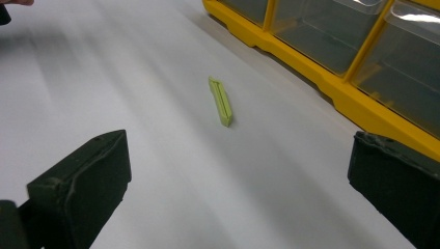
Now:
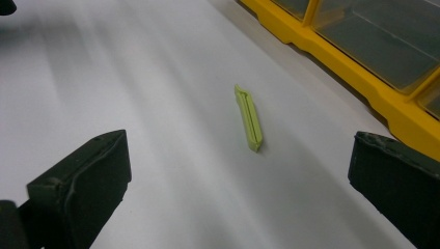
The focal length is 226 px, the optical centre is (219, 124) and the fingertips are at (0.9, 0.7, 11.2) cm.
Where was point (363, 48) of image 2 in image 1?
[310, 45]
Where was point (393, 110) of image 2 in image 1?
[335, 90]
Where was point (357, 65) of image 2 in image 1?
[307, 59]
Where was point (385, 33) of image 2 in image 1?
[329, 37]
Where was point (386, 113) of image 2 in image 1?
[330, 93]
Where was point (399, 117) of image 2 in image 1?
[340, 95]
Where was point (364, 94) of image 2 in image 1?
[313, 81]
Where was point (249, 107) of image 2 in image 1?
[221, 92]
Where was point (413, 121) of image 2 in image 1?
[349, 97]
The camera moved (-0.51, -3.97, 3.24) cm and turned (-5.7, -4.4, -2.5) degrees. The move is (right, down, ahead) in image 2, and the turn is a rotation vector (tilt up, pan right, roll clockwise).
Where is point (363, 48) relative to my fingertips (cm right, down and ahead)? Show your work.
Match in image 1: (310, 45)
Lens distortion: small
Corrected for the turn = (310, 45) rotated by (5.7, 4.4, 2.5) degrees = (339, 20)
Parallax in y = 20 - 48 = -28 px
Pixels from centre = 20 - 124 = -104 px
Depth = (focal length * move down - pixels from centre * move ahead) / parallax = (226 * (-3.97) - (-104) * 3.24) / (-28) = (-897.22 - (-336.96)) / (-28) = -560.26 / (-28) = 20.0 cm
Right of the camera ≈ 12.9 cm
Down from the camera ≈ -6.8 cm
Offset = (right, down, depth) - fingertips = (12.9, -6.8, 20.0) - (0.9, 0.7, 11.2) = (12.0, -7.5, 8.8) cm
Would the fingertips close on that exact spot? no
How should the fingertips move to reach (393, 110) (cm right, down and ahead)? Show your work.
Match in image 1: (335, 90)
Lens distortion: small
Corrected for the turn = (335, 90) rotated by (5.7, 4.4, 2.5) degrees = (362, 70)
Parallax in y = 70 - 110 = -40 px
Pixels from centre = 70 - 124 = -54 px
Depth = (focal length * move down - pixels from centre * move ahead) / parallax = (226 * (-3.97) - (-54) * 3.24) / (-40) = (-897.22 - (-174.96)) / (-40) = -722.26 / (-40) = 18.1 cm
Right of the camera ≈ 14.1 cm
Down from the camera ≈ -1.1 cm
Offset = (right, down, depth) - fingertips = (14.1, -1.1, 18.1) - (0.9, 0.7, 11.2) = (13.2, -1.8, 6.9) cm
Would the fingertips close on that exact spot? no
